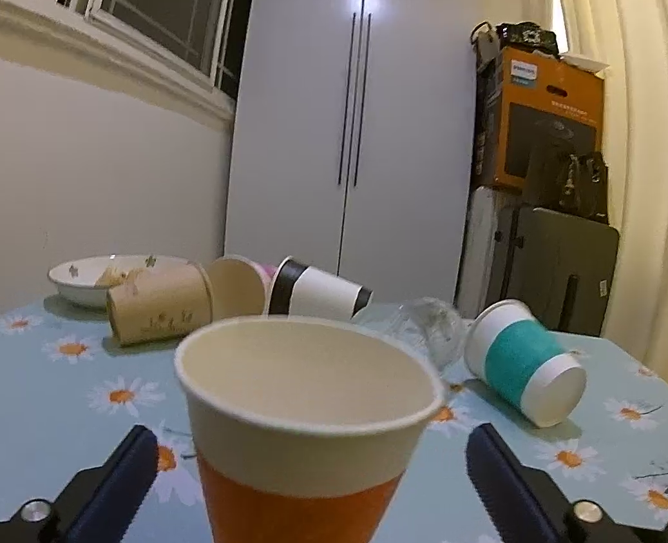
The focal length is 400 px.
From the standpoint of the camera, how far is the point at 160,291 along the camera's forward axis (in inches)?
12.48

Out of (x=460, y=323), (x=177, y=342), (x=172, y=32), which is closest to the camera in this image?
(x=460, y=323)

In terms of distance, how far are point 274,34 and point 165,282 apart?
5.288ft

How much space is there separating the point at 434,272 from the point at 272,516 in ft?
5.263

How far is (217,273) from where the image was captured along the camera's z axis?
0.377 m

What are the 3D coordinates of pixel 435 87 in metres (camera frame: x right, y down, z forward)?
(0.429, -0.783, 1.507)

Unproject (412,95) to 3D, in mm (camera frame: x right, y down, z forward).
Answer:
(332, -740, 1522)

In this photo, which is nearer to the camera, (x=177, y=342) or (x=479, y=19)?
(x=177, y=342)

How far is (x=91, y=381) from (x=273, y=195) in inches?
57.38

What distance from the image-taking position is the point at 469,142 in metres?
1.530

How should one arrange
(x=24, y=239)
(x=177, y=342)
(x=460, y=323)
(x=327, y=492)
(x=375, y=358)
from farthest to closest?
(x=24, y=239) → (x=177, y=342) → (x=460, y=323) → (x=375, y=358) → (x=327, y=492)

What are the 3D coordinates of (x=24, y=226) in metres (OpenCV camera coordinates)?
(-0.610, -0.114, 0.610)

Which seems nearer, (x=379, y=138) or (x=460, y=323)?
(x=460, y=323)

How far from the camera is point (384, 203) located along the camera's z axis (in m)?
1.604

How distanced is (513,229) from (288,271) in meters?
1.035

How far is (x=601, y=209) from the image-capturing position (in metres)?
1.064

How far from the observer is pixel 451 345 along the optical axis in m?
0.304

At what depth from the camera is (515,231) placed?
1180 millimetres

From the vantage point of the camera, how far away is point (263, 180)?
64.30 inches

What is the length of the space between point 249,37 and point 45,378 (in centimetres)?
173.9

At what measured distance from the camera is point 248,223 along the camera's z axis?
1668 millimetres

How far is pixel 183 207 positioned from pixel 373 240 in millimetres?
763

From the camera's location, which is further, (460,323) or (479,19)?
(479,19)
